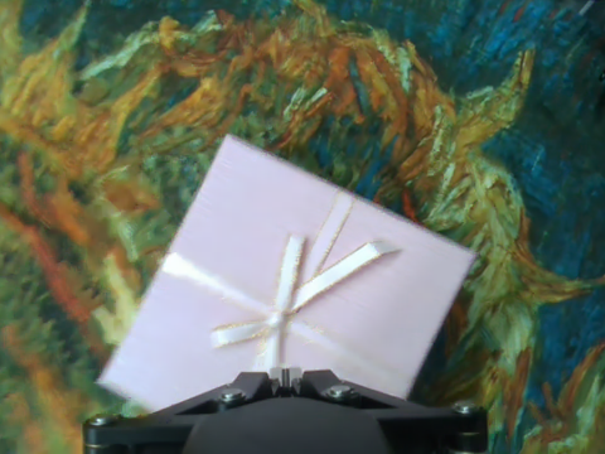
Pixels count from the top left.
Operator: If you measured straight from pixel <429, 245> to pixel <564, 192> with a ruler, what would you get?
A) 0.081 m B) 0.164 m
Robot: B) 0.164 m
Operator: If you measured straight from pixel <122, 232> to pixel <577, 418> with a ruler, what would you get?
A) 0.246 m B) 0.350 m
Robot: B) 0.350 m
Operator: If you measured straight from pixel <345, 230> to pixel <345, 207> with a ruler, what would you get?
Robot: 0.012 m
